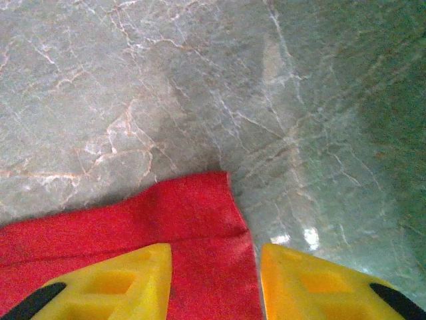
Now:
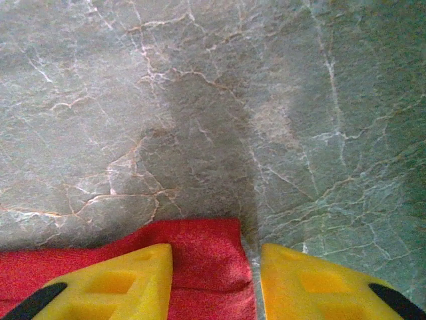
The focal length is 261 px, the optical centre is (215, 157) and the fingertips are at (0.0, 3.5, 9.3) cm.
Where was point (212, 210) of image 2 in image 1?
[197, 156]
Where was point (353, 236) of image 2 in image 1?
[322, 167]
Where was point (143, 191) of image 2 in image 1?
[138, 146]
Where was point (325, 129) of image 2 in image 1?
[281, 73]
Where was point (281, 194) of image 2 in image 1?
[252, 135]
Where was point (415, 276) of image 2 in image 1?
[385, 198]
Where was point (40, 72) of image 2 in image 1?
[44, 56]
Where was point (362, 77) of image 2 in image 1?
[304, 24]
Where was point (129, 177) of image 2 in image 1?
[125, 135]
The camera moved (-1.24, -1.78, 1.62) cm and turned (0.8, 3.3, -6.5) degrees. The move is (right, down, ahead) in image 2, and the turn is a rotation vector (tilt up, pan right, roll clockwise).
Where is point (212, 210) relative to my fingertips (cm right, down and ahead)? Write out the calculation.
In image 1: (197, 156)
Lens distortion: small
Without the rotation = (197, 156) rotated by (-0.8, -3.3, 6.5) degrees = (182, 157)
Shift in y = 157 - 210 = -53 px
Pixels from centre = 157 - 157 = 0 px
Depth = (focal length * move down - pixels from centre * move ahead) / shift = (261 * (-1.78) - 0 * 1.62) / (-53) = (-464.58 - 0) / (-53) = -464.58 / (-53) = 8.8 cm
Right of the camera = (x - centre x) * depth / focal length = (212 - 215) * 8.8 / 261 = -0.1 cm
Down from the camera = (y - centre y) * depth / focal length = (210 - 157) * 8.8 / 261 = 1.8 cm
Offset = (right, down, depth) - fingertips = (-0.1, 1.8, 8.8) - (0.0, 3.5, 9.3) = (-0.1, -1.7, -0.5) cm
Between the fingers? no
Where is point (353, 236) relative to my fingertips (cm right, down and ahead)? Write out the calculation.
In image 1: (322, 167)
Lens distortion: small
Without the rotation = (322, 167) rotated by (-0.8, -3.3, 6.5) degrees = (303, 181)
Shift in y = 181 - 236 = -55 px
Pixels from centre = 181 - 157 = 24 px
Depth = (focal length * move down - pixels from centre * move ahead) / shift = (261 * (-1.78) - 24 * 1.62) / (-55) = (-464.58 - 38.88) / (-55) = -503.46 / (-55) = 9.2 cm
Right of the camera = (x - centre x) * depth / focal length = (353 - 215) * 9.2 / 261 = 4.9 cm
Down from the camera = (y - centre y) * depth / focal length = (236 - 157) * 9.2 / 261 = 2.8 cm
Offset = (right, down, depth) - fingertips = (4.9, 2.8, 9.2) - (0.0, 3.5, 9.3) = (4.9, -0.7, -0.1) cm
Between the fingers? maybe
